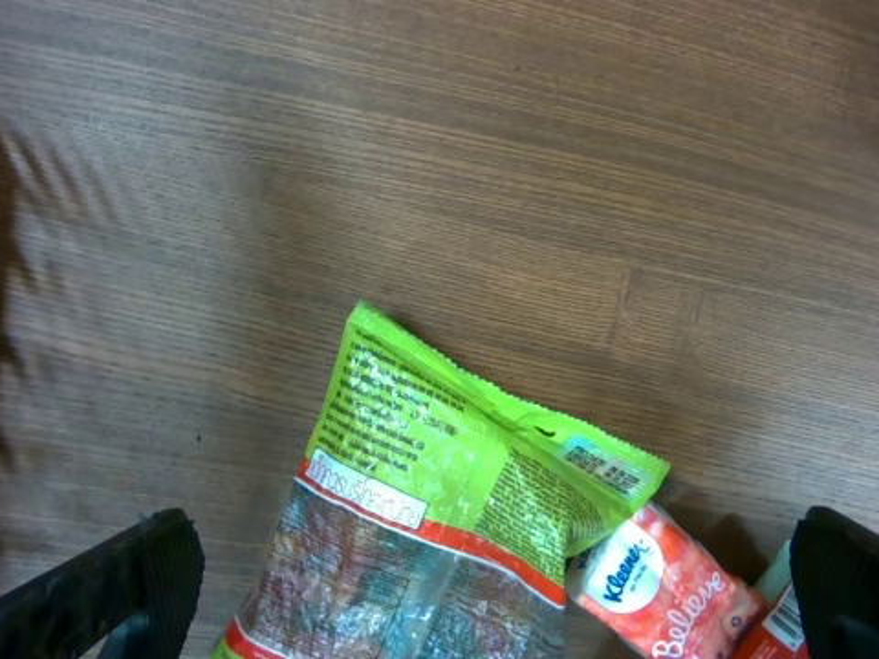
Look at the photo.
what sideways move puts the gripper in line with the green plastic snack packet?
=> 1.3 cm to the left
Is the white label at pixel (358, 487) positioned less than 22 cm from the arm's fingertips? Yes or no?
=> yes
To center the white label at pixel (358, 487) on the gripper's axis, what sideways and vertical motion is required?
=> 5.3 cm to the left, 7.9 cm down
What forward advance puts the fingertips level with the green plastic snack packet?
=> 10.3 cm
